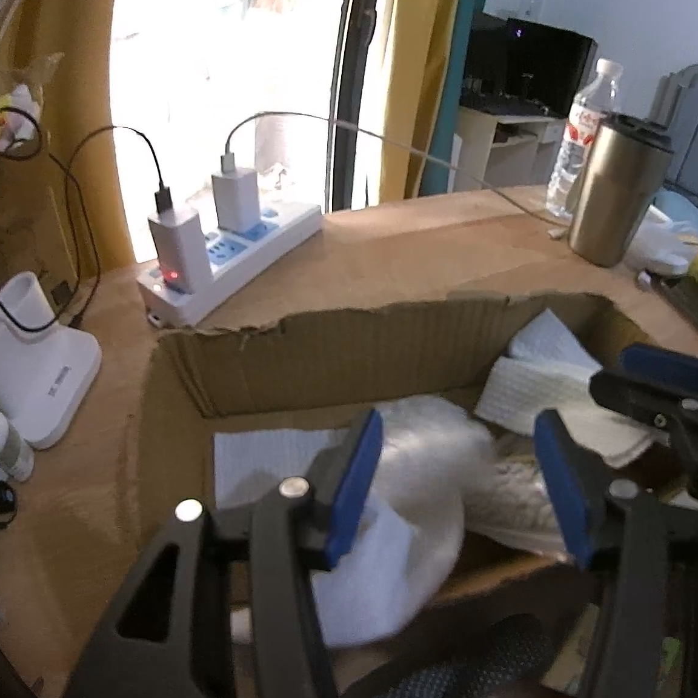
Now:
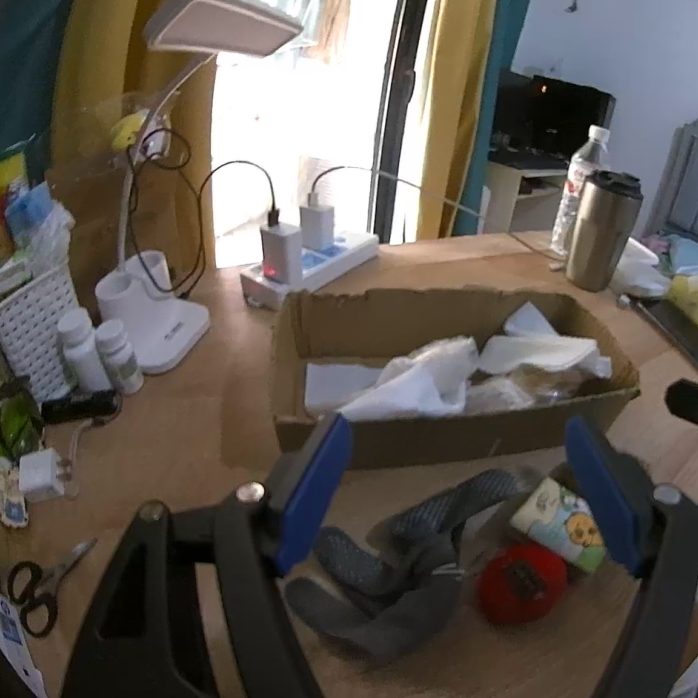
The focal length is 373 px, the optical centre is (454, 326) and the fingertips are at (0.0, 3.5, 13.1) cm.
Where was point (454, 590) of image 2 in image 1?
out of view
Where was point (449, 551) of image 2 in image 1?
out of view
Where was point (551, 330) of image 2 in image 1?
[581, 352]
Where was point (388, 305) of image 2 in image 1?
[324, 332]
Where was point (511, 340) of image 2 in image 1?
[525, 369]
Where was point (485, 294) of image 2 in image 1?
[483, 303]
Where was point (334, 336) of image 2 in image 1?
[246, 387]
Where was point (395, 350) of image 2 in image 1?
[349, 397]
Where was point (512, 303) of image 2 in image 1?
[524, 313]
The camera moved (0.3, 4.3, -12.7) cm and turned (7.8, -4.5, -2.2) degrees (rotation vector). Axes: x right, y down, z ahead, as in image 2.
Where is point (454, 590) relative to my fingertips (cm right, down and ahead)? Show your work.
In image 1: out of view, so can't triangulate
Estimated depth ≈ 15.8 cm
Right of the camera ≈ 0.0 cm
Down from the camera ≈ 13.8 cm
Offset = (right, down, depth) − fingertips = (0.0, 13.8, 15.8) − (0.0, 3.5, 13.1) = (0.0, 10.3, 2.7) cm
Would closing now pinch that exact spot? no
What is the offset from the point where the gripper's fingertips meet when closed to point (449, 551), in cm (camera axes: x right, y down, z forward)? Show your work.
In image 1: out of view, so can't triangulate
Estimated depth ≈ 17.7 cm
Right of the camera ≈ -0.3 cm
Down from the camera ≈ 12.4 cm
Offset = (right, down, depth) − fingertips = (-0.3, 12.4, 17.7) − (0.0, 3.5, 13.1) = (-0.3, 8.9, 4.6) cm
Would closing now pinch that exact spot? no
